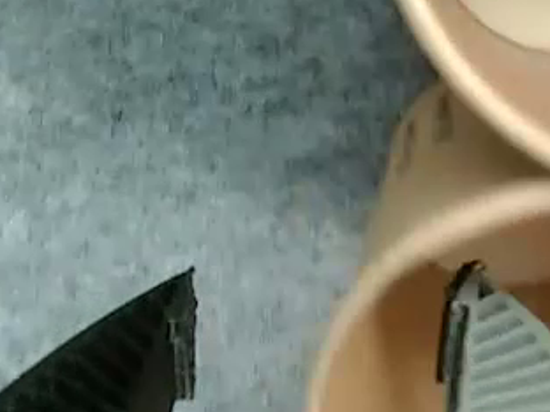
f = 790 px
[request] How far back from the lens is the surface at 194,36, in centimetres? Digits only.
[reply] 16.9
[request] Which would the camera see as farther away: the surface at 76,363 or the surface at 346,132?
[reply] surface at 346,132
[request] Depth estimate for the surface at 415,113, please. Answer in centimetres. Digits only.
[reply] 17.0
